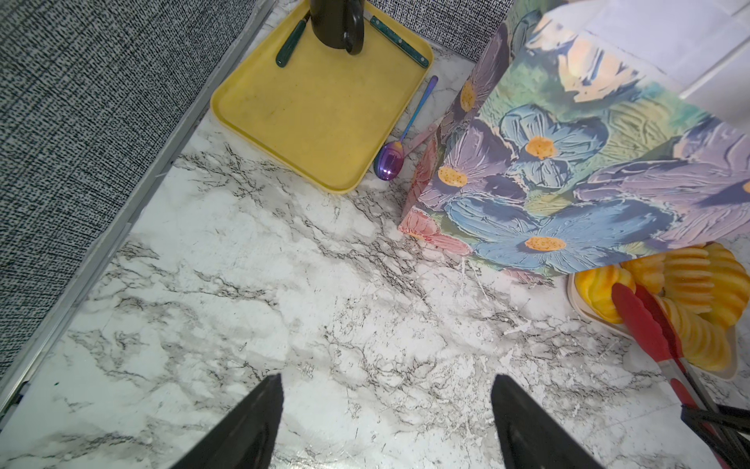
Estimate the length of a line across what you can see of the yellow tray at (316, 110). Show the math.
True size ≈ 21.7 cm
Edges: (257, 48), (388, 134)
Apparent size = √((388 − 257)² + (134 − 48)²) = 157 px
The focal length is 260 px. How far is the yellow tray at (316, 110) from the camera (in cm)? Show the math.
Distance = focal length × true size ÷ apparent size = 260 × 21.7 ÷ 157 = 35.9 cm
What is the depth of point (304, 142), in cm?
36.4
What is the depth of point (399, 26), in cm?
43.7
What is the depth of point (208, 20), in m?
0.38
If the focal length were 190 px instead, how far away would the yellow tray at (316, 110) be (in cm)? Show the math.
Distance = focal length × true size ÷ apparent size = 190 × 21.7 ÷ 157 = 26.3 cm
